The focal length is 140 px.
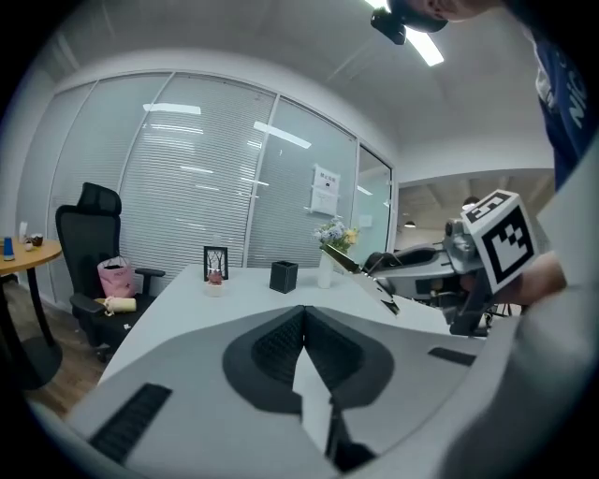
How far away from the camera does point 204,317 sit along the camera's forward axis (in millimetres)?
302

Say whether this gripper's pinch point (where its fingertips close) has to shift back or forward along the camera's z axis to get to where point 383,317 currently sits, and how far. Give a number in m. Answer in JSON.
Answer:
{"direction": "forward", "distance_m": 0.303}

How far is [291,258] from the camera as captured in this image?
1249mm

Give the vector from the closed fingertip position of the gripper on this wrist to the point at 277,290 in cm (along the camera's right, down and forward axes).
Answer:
(-11.0, 16.4, 46.4)

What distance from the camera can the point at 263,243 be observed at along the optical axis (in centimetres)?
112.1

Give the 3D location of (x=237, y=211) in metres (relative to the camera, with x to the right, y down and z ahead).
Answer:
(-0.485, -0.206, 1.003)

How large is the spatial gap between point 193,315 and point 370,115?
287.2cm

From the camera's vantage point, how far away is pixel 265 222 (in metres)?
1.114

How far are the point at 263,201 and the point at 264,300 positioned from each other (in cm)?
82.8

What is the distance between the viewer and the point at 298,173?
3.967 feet

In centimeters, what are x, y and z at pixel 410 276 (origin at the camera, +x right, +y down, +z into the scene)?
(11.6, 4.0, 12.6)

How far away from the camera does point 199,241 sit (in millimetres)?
893

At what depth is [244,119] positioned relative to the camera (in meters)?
0.932

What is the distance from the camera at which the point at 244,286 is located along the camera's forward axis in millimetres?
567

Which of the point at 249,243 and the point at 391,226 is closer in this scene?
the point at 249,243

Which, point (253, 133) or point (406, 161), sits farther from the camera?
point (406, 161)

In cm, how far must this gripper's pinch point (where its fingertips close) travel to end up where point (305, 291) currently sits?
53.2

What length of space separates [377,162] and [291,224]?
1750 mm

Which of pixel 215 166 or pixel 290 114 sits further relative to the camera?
pixel 290 114

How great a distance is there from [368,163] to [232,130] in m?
1.717

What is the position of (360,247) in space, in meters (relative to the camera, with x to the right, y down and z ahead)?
(0.792, 0.111, 1.808)

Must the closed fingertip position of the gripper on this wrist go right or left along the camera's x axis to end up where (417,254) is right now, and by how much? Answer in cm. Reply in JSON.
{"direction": "right", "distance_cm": 15.8}

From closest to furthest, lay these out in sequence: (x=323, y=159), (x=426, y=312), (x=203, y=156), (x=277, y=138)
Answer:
(x=426, y=312) < (x=203, y=156) < (x=277, y=138) < (x=323, y=159)

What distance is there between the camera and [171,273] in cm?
80.4

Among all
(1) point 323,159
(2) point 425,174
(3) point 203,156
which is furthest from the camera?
(2) point 425,174

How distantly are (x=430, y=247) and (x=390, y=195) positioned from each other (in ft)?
7.808

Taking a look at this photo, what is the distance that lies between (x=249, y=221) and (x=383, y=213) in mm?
1924
